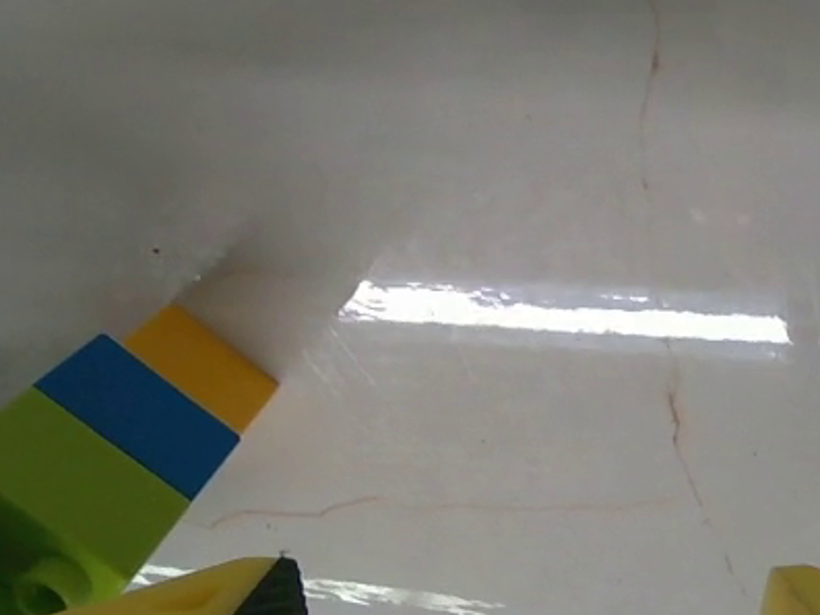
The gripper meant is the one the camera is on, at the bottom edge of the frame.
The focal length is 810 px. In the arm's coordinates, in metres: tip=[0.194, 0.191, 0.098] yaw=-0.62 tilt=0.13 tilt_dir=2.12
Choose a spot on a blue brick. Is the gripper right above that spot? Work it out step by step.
Blue brick: at (102, 384)
Where the gripper would land: (578, 302)
Gap right in the image ≈ -0.093 m
Gap up in the image ≈ -0.010 m
Image right, in the arm's axes = (cos(yaw), sin(yaw)) = (cos(-0.62), sin(-0.62)) = (0.814, -0.581)
Image up, in the arm's axes = (-sin(yaw), cos(yaw)) = (0.581, 0.814)
Move = gap right * image right + gap up * image up = -0.093 * (0.814, -0.581) + (-0.010) * (0.581, 0.814) = (-0.082, 0.046) m
Target = tip + move = (0.194, 0.191) + (-0.082, 0.046) = (0.112, 0.237) m
Distance to move = sqrt((-0.082)^2 + 0.046^2) = 0.094 m
Lined up (within 0.02 m)? 0.094 >= 0.02, so no
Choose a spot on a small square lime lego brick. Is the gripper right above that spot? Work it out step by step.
Small square lime lego brick: at (52, 492)
Where the gripper would land: (578, 302)
Gap right in the image ≈ -0.089 m
Gap up in the image ≈ -0.018 m
Image right, in the arm's axes = (cos(yaw), sin(yaw)) = (cos(-0.62), sin(-0.62)) = (0.814, -0.581)
Image up, in the arm's axes = (-sin(yaw), cos(yaw)) = (0.581, 0.814)
Move = gap right * image right + gap up * image up = -0.089 * (0.814, -0.581) + (-0.018) * (0.581, 0.814) = (-0.083, 0.037) m
Target = tip + move = (0.194, 0.191) + (-0.083, 0.037) = (0.111, 0.228) m
Distance to move = sqrt((-0.083)^2 + 0.037^2) = 0.091 m
Lined up (within 0.02 m)? 0.091 >= 0.02, so no
